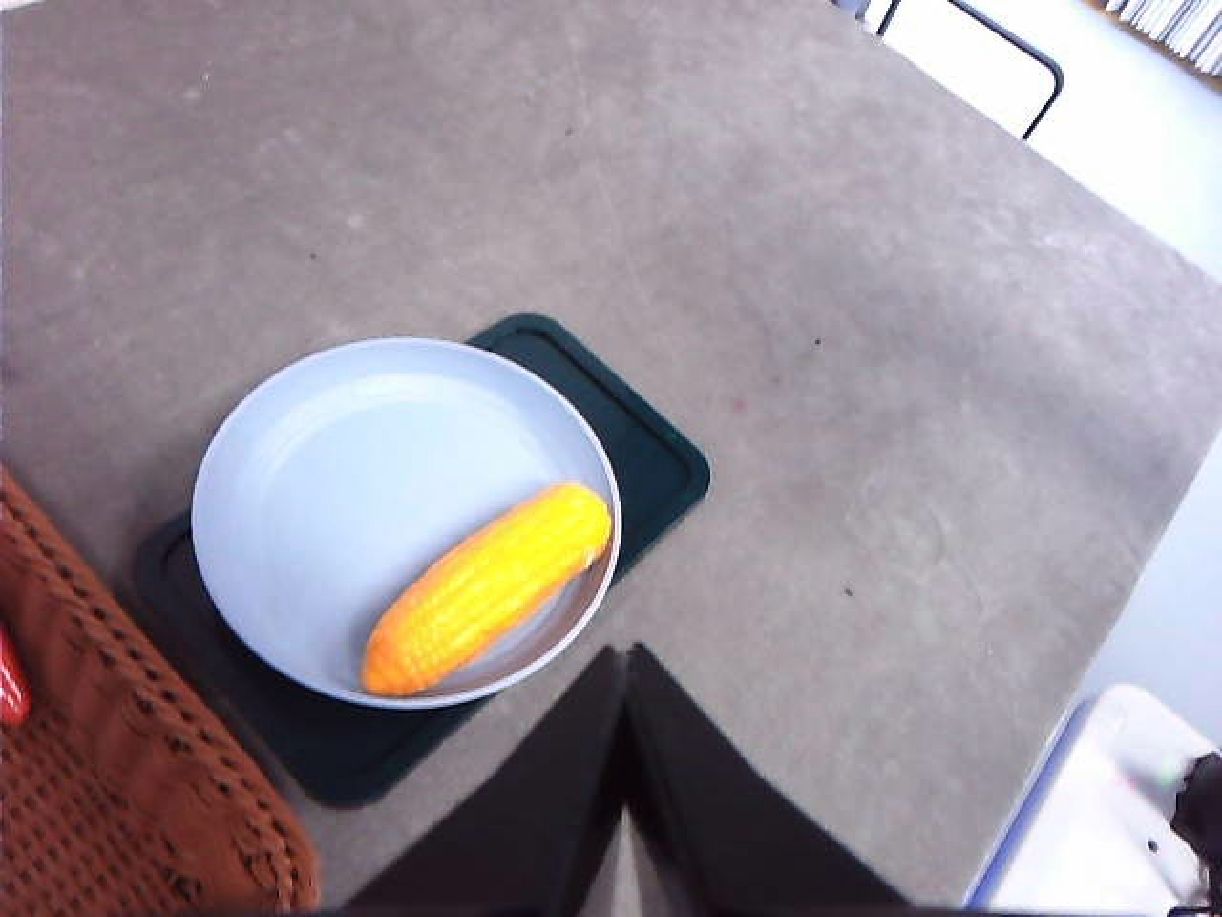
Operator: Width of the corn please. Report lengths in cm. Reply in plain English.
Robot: Roughly 4.6cm.
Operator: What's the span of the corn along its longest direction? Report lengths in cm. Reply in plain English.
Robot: Maybe 14.0cm.
